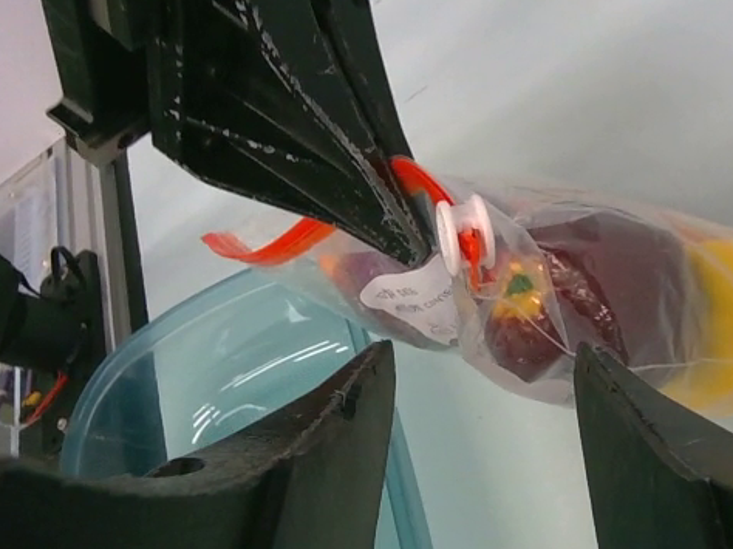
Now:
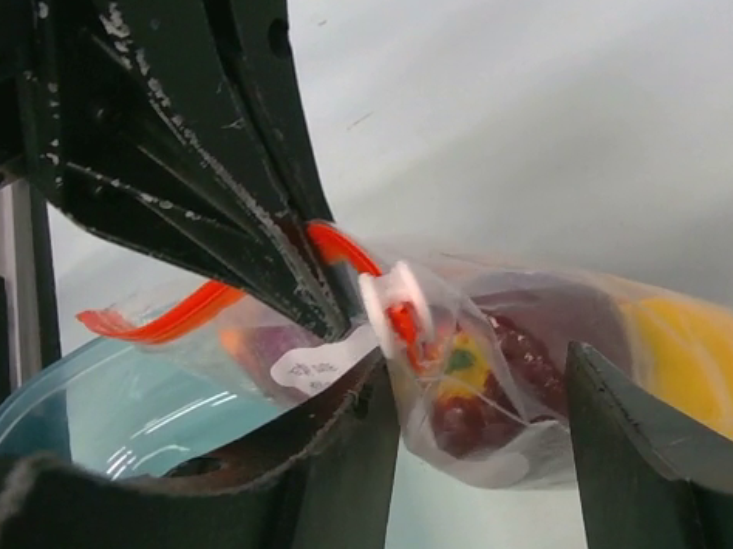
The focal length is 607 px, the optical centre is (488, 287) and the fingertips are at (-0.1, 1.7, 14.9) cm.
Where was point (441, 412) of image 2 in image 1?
[495, 328]
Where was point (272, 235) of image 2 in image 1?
[363, 169]
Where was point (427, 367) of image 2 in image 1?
[486, 287]
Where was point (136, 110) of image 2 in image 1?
[241, 68]
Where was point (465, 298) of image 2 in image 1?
[525, 234]
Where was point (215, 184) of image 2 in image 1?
[314, 125]
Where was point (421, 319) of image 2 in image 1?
[486, 245]
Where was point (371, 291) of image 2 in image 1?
[447, 219]
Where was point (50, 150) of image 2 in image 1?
[172, 107]
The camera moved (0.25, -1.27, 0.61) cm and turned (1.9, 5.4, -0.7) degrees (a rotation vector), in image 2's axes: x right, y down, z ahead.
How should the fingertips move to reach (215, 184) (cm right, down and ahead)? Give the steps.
In image 1: (314, 125)
Lens distortion: small
Corrected for the turn = (314, 125) rotated by (-1.9, -5.4, 0.7) degrees = (254, 139)
Disparity in y = 139 - 184 = -45 px
Pixels from centre = 139 - 287 = -148 px
Depth = (focal length · move down - pixels from centre · move ahead) / disparity = (607 · (-1.27) - (-148) · 0.61) / (-45) = (-770.89 - (-90.28)) / (-45) = -680.61 / (-45) = 15.1 cm
Right of the camera = (x - centre x) · depth / focal length = (215 - 488) · 15.1 / 607 = -6.8 cm
Down from the camera = (y - centre y) · depth / focal length = (184 - 287) · 15.1 / 607 = -2.6 cm
Offset = (right, down, depth) - fingertips = (-6.8, -2.6, 15.1) - (-0.1, 1.7, 14.9) = (-6.7, -4.3, 0.2) cm
Between the fingers? no
